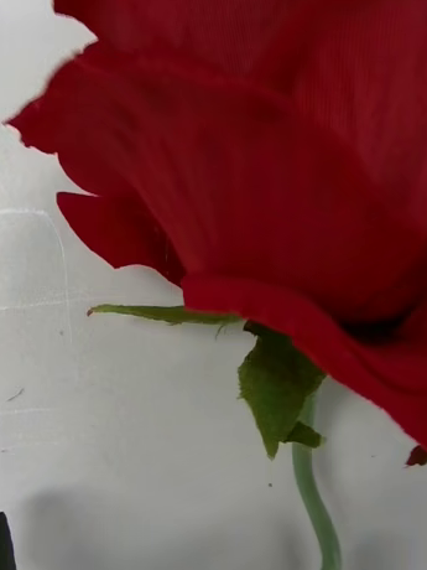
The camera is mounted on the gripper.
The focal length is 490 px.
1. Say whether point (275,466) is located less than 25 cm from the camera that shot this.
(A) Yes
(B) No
A
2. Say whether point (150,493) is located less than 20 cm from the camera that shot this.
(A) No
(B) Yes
B
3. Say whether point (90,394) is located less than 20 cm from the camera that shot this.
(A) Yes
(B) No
A
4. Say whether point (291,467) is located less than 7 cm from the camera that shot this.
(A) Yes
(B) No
B
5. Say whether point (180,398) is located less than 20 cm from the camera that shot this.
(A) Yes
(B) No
A
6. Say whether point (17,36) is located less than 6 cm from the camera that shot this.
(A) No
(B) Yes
A
